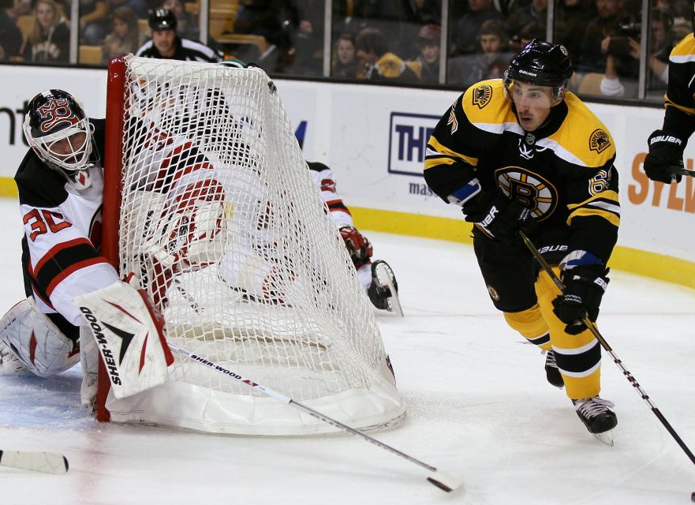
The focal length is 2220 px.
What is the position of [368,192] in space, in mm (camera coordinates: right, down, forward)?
(126, -352, 13109)

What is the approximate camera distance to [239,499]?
15.7 feet

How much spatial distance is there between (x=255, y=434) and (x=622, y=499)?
3.36 ft

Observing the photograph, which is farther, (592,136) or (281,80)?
(281,80)

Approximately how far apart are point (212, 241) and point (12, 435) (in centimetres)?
75

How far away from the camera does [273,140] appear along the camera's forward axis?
6.11 m

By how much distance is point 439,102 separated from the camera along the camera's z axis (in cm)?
1243

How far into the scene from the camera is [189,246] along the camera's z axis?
5.72 meters

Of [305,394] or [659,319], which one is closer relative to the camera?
[305,394]

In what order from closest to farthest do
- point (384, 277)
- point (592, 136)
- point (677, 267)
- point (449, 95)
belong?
point (592, 136), point (384, 277), point (677, 267), point (449, 95)

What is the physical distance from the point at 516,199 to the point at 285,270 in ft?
2.12

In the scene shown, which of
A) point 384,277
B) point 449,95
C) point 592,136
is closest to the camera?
point 592,136

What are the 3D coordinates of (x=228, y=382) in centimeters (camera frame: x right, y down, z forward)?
(-31, 34, 579)

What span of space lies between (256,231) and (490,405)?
0.95 meters

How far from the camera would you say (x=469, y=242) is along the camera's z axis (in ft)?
41.0

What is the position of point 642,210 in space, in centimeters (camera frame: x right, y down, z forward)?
(143, -21, 1079)

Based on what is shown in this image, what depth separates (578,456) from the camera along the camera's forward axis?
219 inches

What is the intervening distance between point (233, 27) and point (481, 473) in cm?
999

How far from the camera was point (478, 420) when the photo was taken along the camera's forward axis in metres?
6.13

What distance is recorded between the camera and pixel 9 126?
1444cm

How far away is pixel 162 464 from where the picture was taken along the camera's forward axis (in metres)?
5.18

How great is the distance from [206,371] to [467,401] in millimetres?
934
